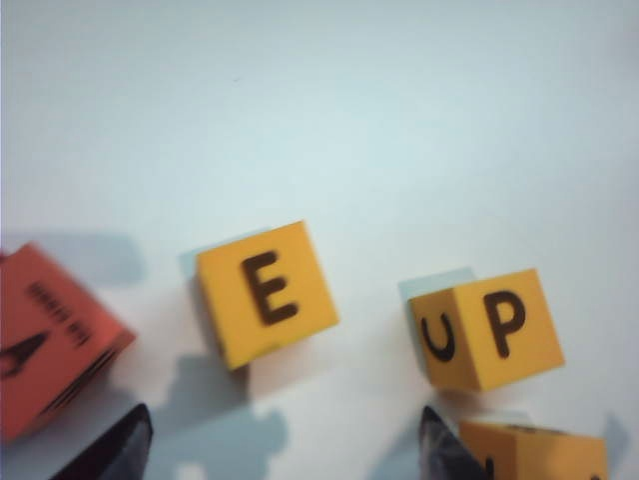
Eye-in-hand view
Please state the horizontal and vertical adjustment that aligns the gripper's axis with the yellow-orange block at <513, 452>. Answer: 9.4 cm to the right, 10.8 cm down
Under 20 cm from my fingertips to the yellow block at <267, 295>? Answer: yep
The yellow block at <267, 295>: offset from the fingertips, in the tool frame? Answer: 1.8 cm to the left, 3.6 cm down, 9.4 cm forward
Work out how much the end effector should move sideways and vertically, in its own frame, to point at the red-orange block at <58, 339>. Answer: 9.2 cm to the left, 3.5 cm down
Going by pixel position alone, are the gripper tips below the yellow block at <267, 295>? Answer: yep
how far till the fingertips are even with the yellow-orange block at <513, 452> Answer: 7.3 cm
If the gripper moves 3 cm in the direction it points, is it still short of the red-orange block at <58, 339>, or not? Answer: yep
